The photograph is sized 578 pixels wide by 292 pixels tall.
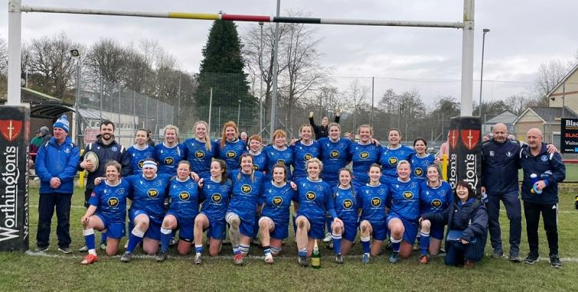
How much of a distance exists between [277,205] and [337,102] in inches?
352

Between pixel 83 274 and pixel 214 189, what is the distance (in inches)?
66.1

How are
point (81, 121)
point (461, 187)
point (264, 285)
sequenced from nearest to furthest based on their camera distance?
point (264, 285), point (461, 187), point (81, 121)

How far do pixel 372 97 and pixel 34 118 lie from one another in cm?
1229

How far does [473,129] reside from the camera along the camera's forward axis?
545cm

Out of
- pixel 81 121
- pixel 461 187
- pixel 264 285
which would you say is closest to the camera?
pixel 264 285

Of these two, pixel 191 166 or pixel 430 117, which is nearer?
pixel 191 166

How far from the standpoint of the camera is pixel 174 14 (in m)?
5.31

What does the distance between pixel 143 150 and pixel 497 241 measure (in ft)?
15.8

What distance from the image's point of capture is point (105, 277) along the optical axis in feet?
14.7

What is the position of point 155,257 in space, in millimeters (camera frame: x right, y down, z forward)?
(-1613, 1350, 5289)

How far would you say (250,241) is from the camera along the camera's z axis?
577cm

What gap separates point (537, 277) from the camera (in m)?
4.73

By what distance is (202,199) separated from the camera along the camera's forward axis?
5.49 m

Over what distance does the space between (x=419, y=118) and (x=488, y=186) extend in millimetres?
9808

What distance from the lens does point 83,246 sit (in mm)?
5785

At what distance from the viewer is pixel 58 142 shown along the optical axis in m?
5.50

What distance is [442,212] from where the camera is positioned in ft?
17.6

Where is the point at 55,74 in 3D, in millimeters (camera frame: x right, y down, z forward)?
(-20808, -6379, 39156)

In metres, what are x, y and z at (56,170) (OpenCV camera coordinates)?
(-2.87, 0.31, 5.43)

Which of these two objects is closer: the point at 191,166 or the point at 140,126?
the point at 191,166

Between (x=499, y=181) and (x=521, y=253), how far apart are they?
1.06 meters

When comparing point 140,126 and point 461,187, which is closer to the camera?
point 461,187
